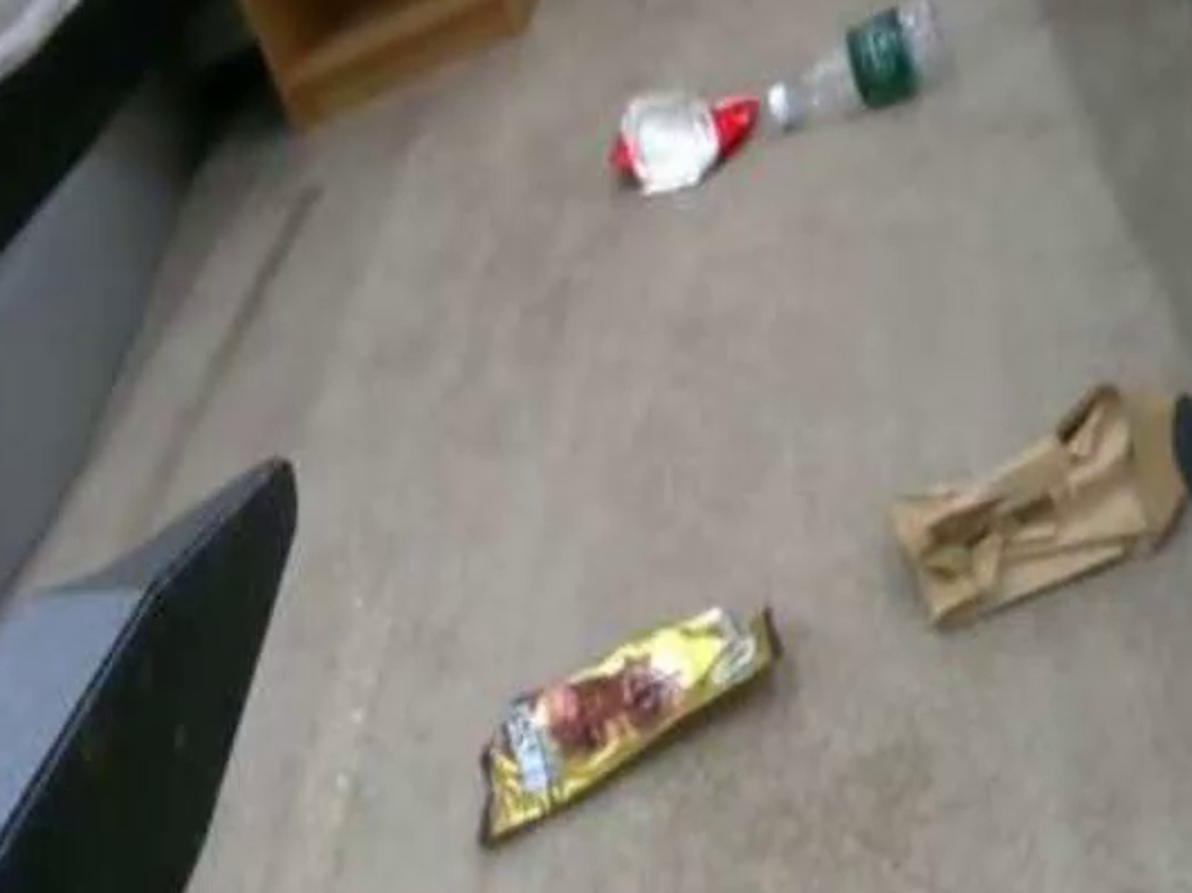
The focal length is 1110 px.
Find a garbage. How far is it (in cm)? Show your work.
Position in the image: (625, 719)
Opposite edges: (483, 782), (773, 630)
Size in the image = sqrt((773 - 483)^2 + (782 - 630)^2) = 327 px
Actual size: about 20.2 cm
Depth = focal length * actual size / size in the image = 1110 * 20.2 / 327 = 68.6 cm
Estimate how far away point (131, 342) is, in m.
1.452
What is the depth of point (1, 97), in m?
1.310
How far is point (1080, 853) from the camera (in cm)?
54.6
